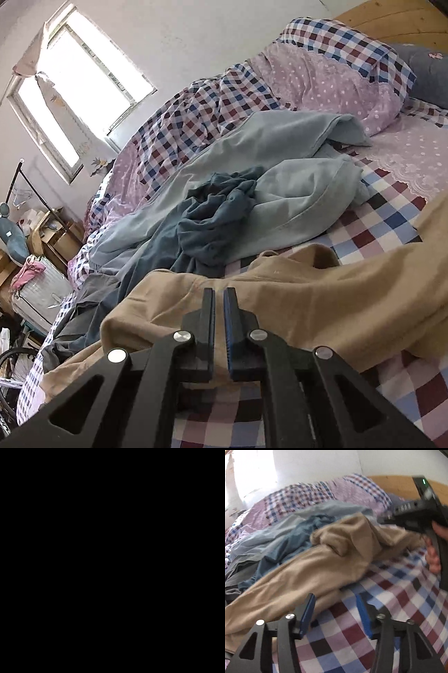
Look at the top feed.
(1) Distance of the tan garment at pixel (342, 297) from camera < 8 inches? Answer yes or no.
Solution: yes
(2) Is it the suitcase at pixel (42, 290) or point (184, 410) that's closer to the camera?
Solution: point (184, 410)
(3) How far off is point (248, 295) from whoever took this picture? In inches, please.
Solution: 5.5 inches
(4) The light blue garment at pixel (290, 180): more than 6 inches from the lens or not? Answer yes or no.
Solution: yes
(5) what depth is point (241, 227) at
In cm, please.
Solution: 31.3 centimetres
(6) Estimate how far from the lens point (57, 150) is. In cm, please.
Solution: 117.0 centimetres
